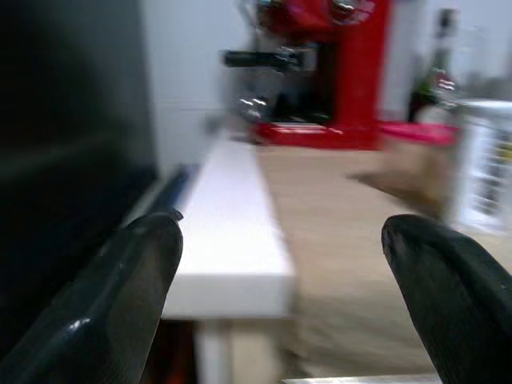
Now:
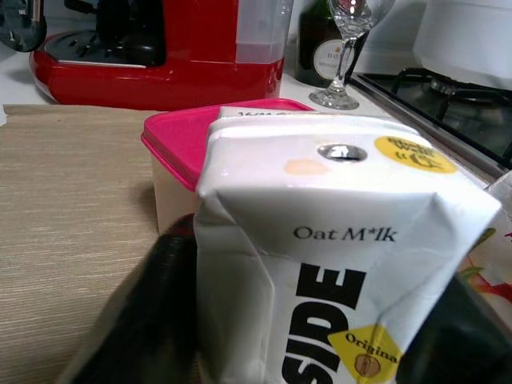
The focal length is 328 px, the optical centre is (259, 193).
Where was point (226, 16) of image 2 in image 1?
[371, 93]
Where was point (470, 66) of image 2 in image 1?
out of view
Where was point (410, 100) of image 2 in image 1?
hidden
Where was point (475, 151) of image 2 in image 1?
out of view
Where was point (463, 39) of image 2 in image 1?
out of view
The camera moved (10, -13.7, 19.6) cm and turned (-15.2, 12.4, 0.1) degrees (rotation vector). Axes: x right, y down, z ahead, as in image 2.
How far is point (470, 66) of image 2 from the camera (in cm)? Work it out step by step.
Match in image 1: out of view, so can't triangulate
Depth ≈ 37.9 cm
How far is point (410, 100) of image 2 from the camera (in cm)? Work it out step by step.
Match in image 1: hidden, so can't triangulate
Depth ≈ 42.7 cm
